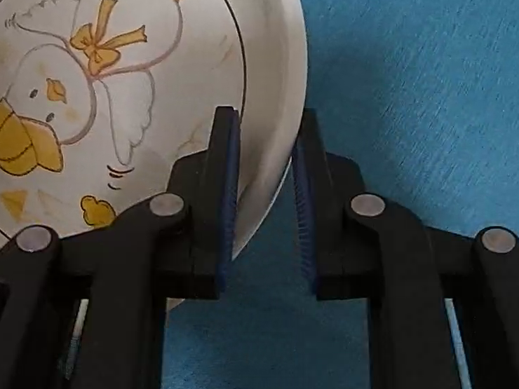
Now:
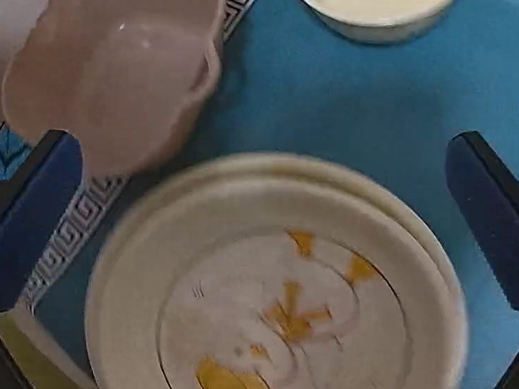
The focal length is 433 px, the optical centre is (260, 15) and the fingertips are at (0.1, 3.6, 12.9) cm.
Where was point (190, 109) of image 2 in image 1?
out of view
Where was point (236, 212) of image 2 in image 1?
out of view
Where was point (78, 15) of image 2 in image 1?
out of view
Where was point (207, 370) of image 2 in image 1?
out of view
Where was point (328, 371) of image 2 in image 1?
[133, 120]
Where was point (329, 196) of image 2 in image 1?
out of view
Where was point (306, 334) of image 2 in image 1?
[113, 65]
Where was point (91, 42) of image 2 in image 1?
out of view
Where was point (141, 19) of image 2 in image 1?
out of view
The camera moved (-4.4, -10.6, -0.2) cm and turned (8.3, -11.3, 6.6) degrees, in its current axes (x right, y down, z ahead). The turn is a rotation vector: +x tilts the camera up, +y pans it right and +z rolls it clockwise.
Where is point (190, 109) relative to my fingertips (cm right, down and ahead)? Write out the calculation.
In image 1: out of view, so can't triangulate
Depth ~ 21.1 cm
Right of the camera = (x - centre x) * depth / focal length = (190 - 260) * 21.1 / 433 = -3.4 cm
Down from the camera = (y - centre y) * depth / focal length = (109 - 15) * 21.1 / 433 = 4.6 cm
From the fingertips = (right, down, depth) - fingertips = (-3.4, 4.6, 21.1) - (0.1, 3.6, 12.9) = (-3.5, 1.0, 8.2) cm
Would the fingertips close on that exact spot? no
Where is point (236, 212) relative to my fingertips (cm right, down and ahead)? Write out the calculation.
In image 1: out of view, so can't triangulate
Depth ~ 20.1 cm
Right of the camera ~ -1.2 cm
Down from the camera ~ 9.9 cm
From the fingertips = (right, down, depth) - fingertips = (-1.2, 9.9, 20.1) - (0.1, 3.6, 12.9) = (-1.3, 6.3, 7.2) cm
Would the fingertips close on that exact spot? no
